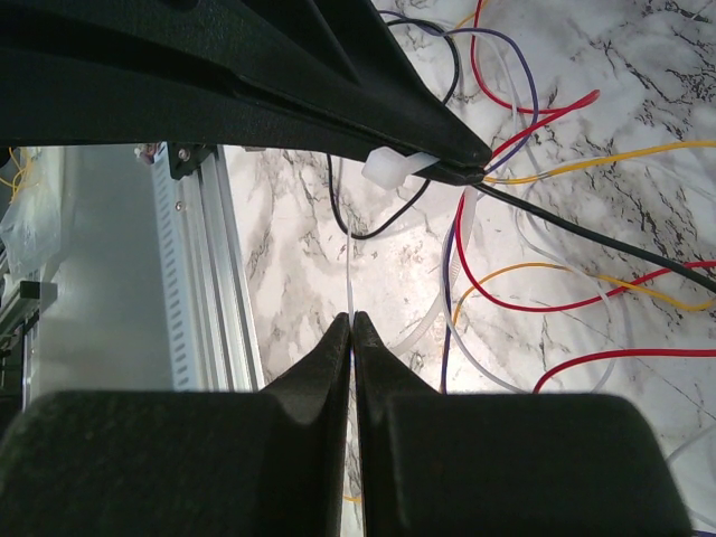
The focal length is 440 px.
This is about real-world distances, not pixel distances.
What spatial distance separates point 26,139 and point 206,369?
0.289m

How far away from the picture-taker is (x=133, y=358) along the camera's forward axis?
0.447m

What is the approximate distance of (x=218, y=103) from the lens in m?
0.104

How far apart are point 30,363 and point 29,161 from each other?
1.075ft

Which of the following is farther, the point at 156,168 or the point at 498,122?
the point at 156,168

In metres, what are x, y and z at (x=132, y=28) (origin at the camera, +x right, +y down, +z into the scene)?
(-0.047, -0.050, 0.090)

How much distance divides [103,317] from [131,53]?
490 millimetres

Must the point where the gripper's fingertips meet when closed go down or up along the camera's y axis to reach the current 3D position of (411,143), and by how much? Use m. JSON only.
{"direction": "up", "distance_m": 0.049}

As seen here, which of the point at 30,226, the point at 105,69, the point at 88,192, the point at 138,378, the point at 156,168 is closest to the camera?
the point at 105,69

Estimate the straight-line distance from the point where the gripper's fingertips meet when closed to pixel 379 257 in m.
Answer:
0.122

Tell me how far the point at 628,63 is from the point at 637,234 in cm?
7.9

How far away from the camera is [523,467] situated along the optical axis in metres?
0.030

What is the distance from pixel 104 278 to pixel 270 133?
1.645ft

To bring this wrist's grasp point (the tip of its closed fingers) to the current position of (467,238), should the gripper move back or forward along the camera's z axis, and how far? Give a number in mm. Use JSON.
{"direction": "forward", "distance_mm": 84}

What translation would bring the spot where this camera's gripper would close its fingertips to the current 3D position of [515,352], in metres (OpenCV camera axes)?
(0.079, 0.021, 0.059)

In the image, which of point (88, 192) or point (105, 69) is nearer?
point (105, 69)

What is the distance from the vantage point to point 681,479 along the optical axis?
0.163m

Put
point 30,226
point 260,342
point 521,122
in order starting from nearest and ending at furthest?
1. point 521,122
2. point 260,342
3. point 30,226

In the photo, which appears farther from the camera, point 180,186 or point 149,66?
point 180,186

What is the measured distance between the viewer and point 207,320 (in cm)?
37.2

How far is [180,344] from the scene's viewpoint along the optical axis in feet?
1.291

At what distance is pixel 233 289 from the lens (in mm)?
356

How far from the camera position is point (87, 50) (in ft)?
0.308

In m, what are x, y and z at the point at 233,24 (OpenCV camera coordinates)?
(-0.027, -0.053, 0.093)

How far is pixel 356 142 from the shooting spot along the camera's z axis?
0.354 feet

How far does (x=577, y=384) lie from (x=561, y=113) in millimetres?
127

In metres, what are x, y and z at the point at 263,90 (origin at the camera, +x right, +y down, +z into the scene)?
(-0.023, -0.043, 0.104)
